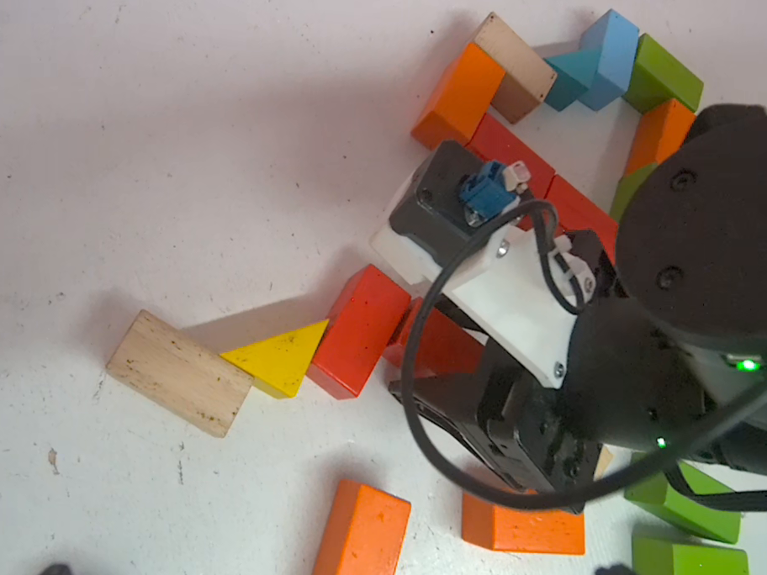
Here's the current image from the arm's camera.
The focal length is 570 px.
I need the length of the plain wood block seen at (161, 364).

Somewhere around 5.8 cm.

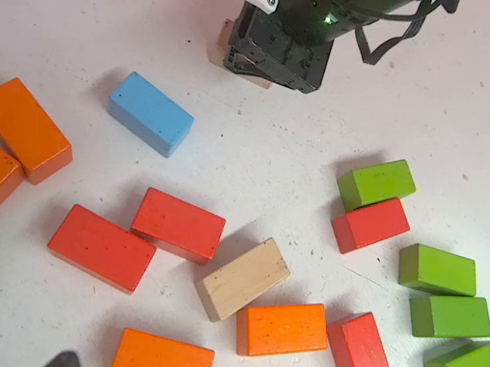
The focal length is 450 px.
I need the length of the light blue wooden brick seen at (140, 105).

Somewhere around 6.1 cm.

